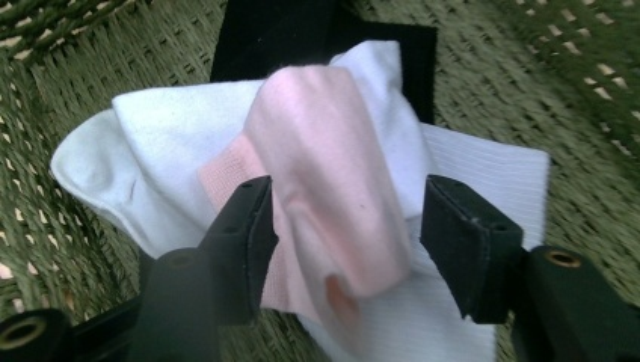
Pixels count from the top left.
between the black sock located at column 302, row 30 and the surface at column 305, row 287 which is further from camera
The black sock located at column 302, row 30
I'd like to know the distance between the surface at column 305, row 287 and the basket located at column 77, row 46. [cm]
Around 20.2cm
Depth reading at the basket located at column 77, row 46 (cm)?
Around 19.9cm
5cm — is the surface at column 323, row 264 closer than that to the camera? Write 1 for yes and 0 for no.
0
